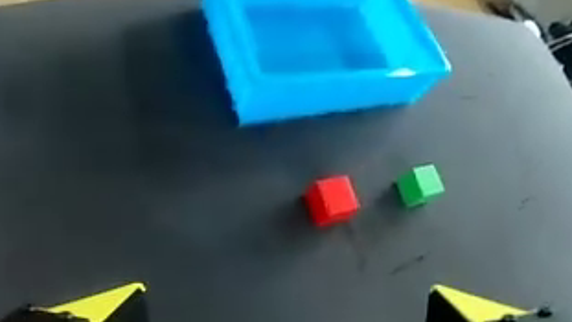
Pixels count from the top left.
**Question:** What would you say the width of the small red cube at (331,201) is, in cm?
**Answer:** about 3.8 centimeters

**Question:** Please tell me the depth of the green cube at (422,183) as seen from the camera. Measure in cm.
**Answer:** about 34.5 centimeters

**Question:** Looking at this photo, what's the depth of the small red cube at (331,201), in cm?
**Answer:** about 30.5 centimeters

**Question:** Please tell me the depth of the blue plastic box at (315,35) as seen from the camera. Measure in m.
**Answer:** about 0.430 meters

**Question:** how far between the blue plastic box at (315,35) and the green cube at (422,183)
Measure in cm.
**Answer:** about 20.5 centimeters

